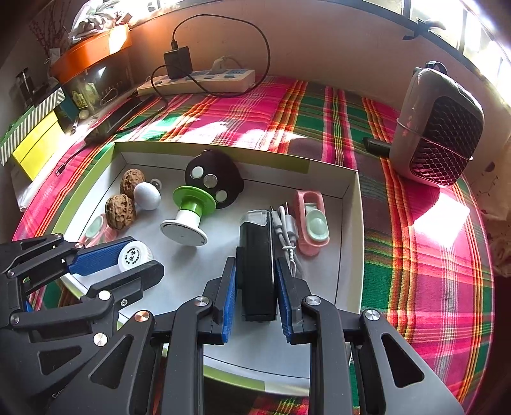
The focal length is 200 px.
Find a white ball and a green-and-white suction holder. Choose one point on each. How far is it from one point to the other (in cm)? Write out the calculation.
White ball: at (146, 195), depth ~ 14.2 cm
Green-and-white suction holder: at (194, 202), depth ~ 13.2 cm
Difference across the image ~ 4.6 cm
Depth difference = 14.2 - 13.2 = 1.0 cm
Straight-line distance = sqrt(difference across the image**2 + depth difference**2) = sqrt(4.6**2 + 1.0**2) = 4.7 cm
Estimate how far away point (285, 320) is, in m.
0.075
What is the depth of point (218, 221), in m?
0.150
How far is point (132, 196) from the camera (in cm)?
15.0
